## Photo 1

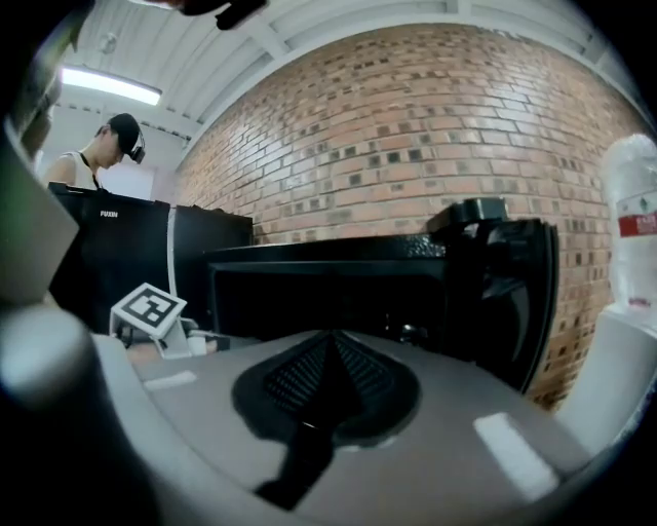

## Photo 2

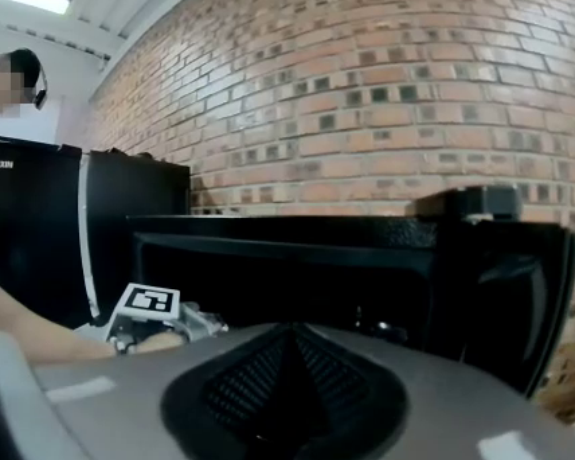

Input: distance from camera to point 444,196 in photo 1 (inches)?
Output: It's 15.2 inches away.
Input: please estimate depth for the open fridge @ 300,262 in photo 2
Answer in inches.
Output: Close to 5.7 inches.
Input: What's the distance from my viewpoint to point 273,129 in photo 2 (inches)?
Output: That's 21.8 inches.
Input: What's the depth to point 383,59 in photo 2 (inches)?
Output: It's about 15.8 inches away.
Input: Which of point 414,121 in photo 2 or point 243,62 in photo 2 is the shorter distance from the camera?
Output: That would be point 414,121 in photo 2.
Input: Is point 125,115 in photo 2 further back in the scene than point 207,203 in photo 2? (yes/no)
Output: yes
